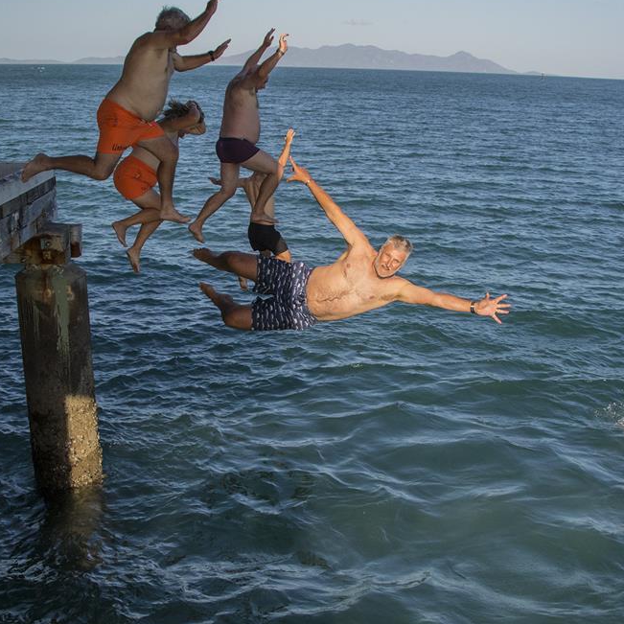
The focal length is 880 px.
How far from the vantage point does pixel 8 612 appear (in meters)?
9.77

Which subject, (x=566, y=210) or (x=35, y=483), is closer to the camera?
(x=35, y=483)

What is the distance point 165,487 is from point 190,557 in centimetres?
171

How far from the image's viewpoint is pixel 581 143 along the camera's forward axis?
203ft

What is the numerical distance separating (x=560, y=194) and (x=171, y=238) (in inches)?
768

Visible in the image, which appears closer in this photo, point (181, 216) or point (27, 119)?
point (181, 216)

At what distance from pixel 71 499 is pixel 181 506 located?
1507 millimetres

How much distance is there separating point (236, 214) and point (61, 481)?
894 inches

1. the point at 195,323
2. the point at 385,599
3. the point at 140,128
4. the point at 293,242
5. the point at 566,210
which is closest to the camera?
the point at 140,128

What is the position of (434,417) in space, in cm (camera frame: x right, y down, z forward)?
(222, 191, 1578)

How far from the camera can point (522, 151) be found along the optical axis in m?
54.5

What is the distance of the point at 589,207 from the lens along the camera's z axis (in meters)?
36.7

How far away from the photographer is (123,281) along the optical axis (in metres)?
22.8

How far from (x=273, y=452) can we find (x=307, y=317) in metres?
5.41

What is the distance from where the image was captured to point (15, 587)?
10149 millimetres

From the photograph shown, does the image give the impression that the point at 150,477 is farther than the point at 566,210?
No

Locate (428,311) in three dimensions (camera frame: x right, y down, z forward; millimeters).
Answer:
(2974, -23, 22292)

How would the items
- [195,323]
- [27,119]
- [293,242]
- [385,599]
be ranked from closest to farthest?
[385,599] → [195,323] → [293,242] → [27,119]

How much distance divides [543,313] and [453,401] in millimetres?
6255

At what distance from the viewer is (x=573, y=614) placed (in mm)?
10532

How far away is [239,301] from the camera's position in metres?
20.6

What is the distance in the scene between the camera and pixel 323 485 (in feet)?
42.7

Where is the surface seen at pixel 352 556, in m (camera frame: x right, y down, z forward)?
(0.53, 3.20, 11.40)
